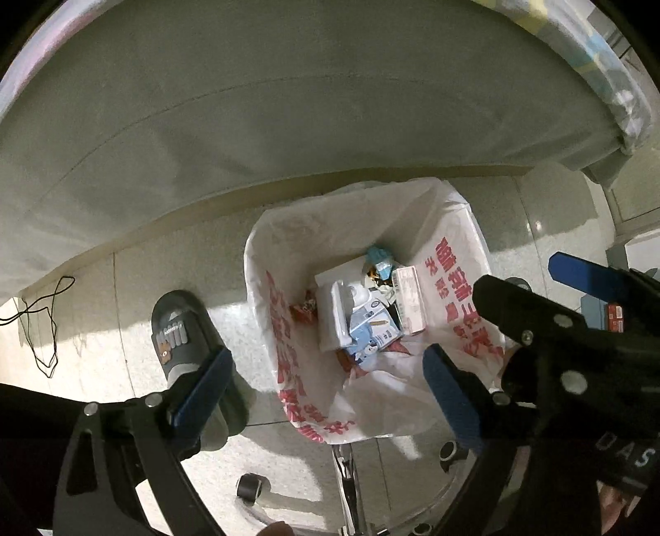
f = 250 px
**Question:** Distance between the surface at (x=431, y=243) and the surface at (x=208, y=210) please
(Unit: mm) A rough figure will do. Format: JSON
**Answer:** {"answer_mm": 371}

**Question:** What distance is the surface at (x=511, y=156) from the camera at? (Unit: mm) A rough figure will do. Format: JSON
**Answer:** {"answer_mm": 259}

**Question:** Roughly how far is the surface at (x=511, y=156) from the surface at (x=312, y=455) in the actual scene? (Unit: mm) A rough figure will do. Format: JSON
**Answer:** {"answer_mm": 608}

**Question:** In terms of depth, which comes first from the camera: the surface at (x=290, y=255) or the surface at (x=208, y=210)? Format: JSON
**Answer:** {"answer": "surface at (x=290, y=255)"}

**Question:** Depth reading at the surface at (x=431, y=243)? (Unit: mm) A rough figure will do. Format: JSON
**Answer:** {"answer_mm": 306}

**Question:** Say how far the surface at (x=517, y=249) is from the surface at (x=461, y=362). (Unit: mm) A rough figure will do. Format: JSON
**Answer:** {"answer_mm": 402}

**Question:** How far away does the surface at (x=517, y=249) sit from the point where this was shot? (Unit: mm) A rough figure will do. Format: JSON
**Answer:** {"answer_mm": 466}

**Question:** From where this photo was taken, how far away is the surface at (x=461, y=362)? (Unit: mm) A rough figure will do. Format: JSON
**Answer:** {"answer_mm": 240}

